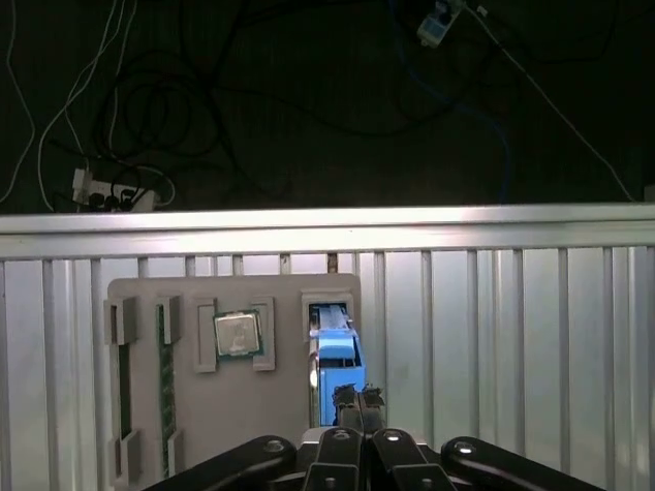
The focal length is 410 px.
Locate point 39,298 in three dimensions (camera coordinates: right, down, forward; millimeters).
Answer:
(-239, 44, 335)

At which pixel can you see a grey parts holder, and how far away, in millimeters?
(287, 298), 334 millimeters

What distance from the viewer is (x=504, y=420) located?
0.346m

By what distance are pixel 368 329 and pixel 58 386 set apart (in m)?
0.263

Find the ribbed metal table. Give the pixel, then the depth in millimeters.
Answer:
[513, 340], 347 millimeters

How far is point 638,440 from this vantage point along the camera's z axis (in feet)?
1.144

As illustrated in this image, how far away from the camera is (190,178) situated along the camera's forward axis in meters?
1.147

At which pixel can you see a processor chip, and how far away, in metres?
[237, 333], 0.320 metres

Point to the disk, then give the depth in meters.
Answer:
[333, 355], 0.191 meters

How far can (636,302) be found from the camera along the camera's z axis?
1.146ft

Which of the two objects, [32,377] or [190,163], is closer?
[32,377]

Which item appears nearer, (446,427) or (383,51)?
(446,427)

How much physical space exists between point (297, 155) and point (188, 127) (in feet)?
1.030

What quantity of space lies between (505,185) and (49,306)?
1145 mm

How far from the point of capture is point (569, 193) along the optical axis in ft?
3.882

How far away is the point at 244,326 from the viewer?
32.0 centimetres

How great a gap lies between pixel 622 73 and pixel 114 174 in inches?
58.65

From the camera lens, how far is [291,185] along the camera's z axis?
115.2cm

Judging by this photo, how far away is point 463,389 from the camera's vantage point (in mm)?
345

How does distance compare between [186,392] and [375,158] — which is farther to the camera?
[375,158]

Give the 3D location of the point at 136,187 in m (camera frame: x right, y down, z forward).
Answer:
(-0.535, -0.163, 1.145)
